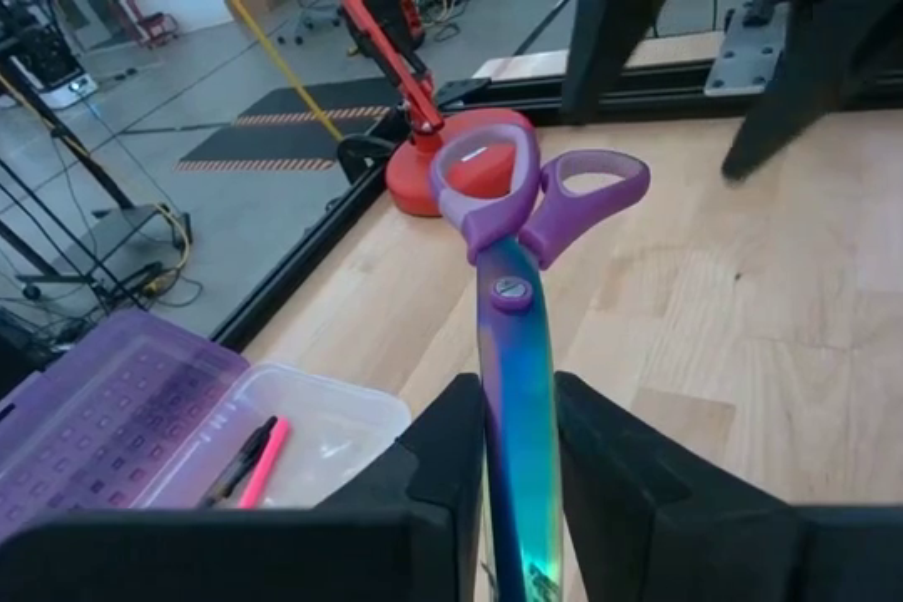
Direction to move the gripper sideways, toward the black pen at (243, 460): left.
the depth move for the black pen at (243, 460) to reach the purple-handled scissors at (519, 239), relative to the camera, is closer
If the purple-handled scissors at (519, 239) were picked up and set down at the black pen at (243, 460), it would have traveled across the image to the left.
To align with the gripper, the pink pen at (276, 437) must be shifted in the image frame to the right.
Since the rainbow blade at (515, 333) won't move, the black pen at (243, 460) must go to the right in the image to meet it.
